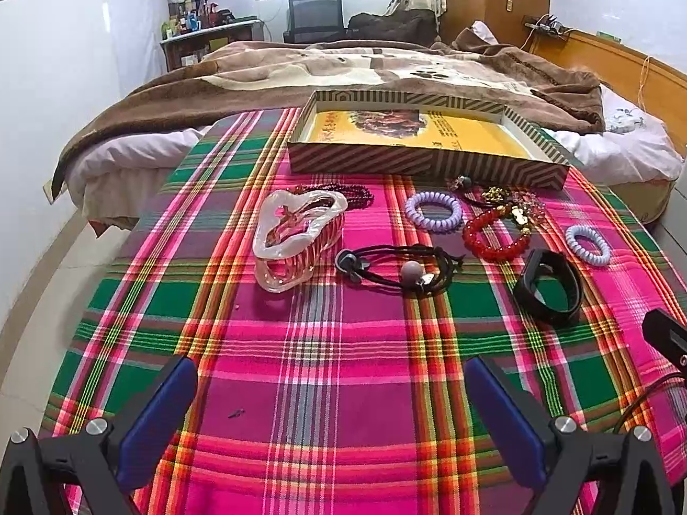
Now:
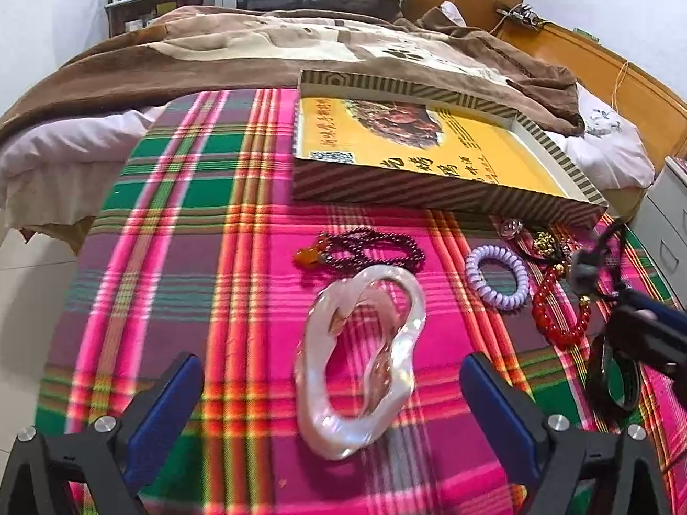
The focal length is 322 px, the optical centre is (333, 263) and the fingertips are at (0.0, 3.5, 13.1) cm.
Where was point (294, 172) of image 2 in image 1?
[289, 152]
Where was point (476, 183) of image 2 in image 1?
[427, 149]
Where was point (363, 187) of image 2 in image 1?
[338, 159]
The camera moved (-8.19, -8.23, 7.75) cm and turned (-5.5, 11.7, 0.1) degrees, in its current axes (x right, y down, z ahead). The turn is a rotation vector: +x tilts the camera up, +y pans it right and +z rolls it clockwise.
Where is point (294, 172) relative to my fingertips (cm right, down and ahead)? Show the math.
Match in image 1: (289, 152)
Lens distortion: small
With the camera's turn undone = (289, 152) rotated by (5.5, -11.7, -0.1) degrees = (215, 109)
Disparity in x = 215 - 294 = -79 px
Pixels from centre = 215 - 333 = -118 px
Depth = (focal length * move right - pixels from centre * move ahead) / disparity = (322 * (-8.19) - (-118) * 7.75) / (-79) = (-2637.18 - (-914.5)) / (-79) = -1722.68 / (-79) = 21.8 cm
Right of the camera: about -2.7 cm
Down from the camera: about -6.4 cm
From the fingertips = (right, down, depth) - fingertips = (-2.7, -6.4, 21.8) - (0.0, 3.5, 13.1) = (-2.7, -9.9, 8.7) cm
Is that point where the fingertips would close? no
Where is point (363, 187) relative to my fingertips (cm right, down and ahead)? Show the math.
Match in image 1: (338, 159)
Lens distortion: small
With the camera's turn undone = (338, 159) rotated by (5.5, -11.7, -0.1) degrees = (270, 121)
Disparity in x = 270 - 363 = -93 px
Pixels from centre = 270 - 333 = -63 px
Depth = (focal length * move right - pixels from centre * move ahead) / disparity = (322 * (-8.19) - (-63) * 7.75) / (-93) = (-2637.18 - (-488.25)) / (-93) = -2148.93 / (-93) = 23.1 cm
Right of the camera: about 2.3 cm
Down from the camera: about -5.6 cm
From the fingertips = (right, down, depth) - fingertips = (2.3, -5.6, 23.1) - (0.0, 3.5, 13.1) = (2.3, -9.1, 10.0) cm
Is that point where the fingertips would close? no
